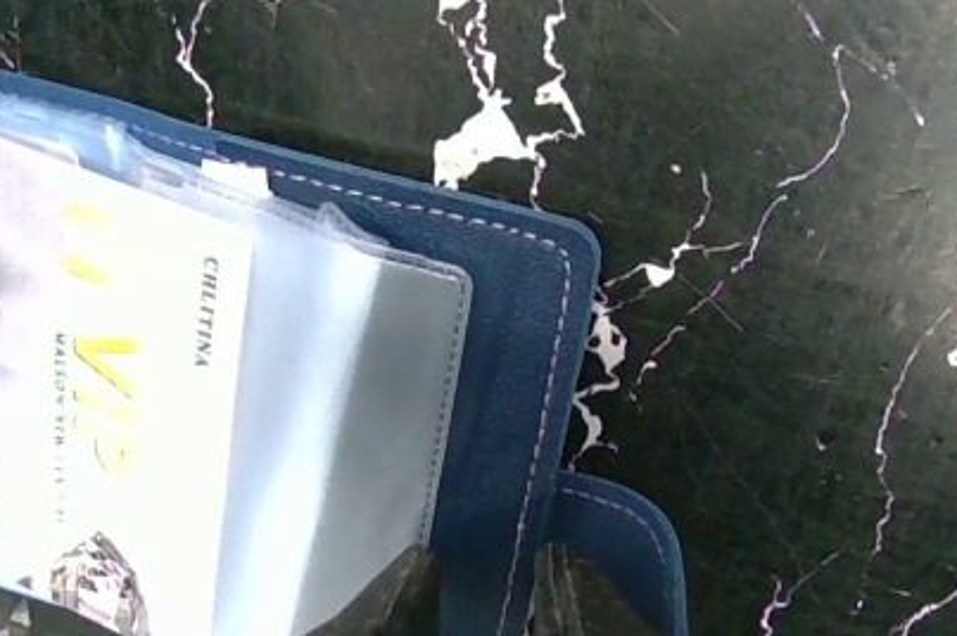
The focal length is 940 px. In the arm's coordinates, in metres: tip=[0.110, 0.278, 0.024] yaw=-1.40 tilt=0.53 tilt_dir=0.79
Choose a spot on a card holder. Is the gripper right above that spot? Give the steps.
Card holder: pixel (516, 354)
Where the gripper would land: (500, 540)
Gap right in the picture ≈ 0.002 m
Gap up in the picture ≈ 0.033 m
Picture right, in the arm's axes = (cos(yaw), sin(yaw)) = (cos(-1.40), sin(-1.40)) = (0.170, -0.985)
Picture up, in the arm's axes = (-sin(yaw), cos(yaw)) = (0.985, 0.170)
Move = gap right × picture right + gap up × picture up = 0.002 × (0.170, -0.985) + 0.033 × (0.985, 0.170) = (0.033, 0.004) m
Target = tip + move = (0.110, 0.278) + (0.033, 0.004) = (0.143, 0.282) m
Distance to move = √(0.033² + 0.004²) = 0.033 m
Lined up (within 0.02 m)? 0.033 ≥ 0.02, so no
